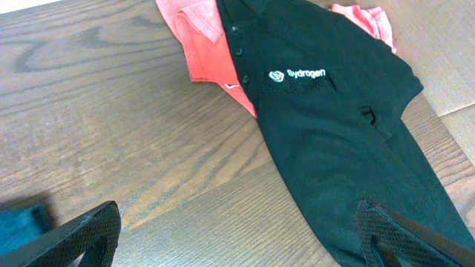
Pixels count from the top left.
Operator: Q: lateral offset of the black polo shirt at <330, 87> from the end effector's fingertips. Answer in cm.
Robot: right 13.9
Operator: What distance along the pointing axis separates the jaws from the black polo shirt at <330, 87>, in cm?
Robot: 28.1
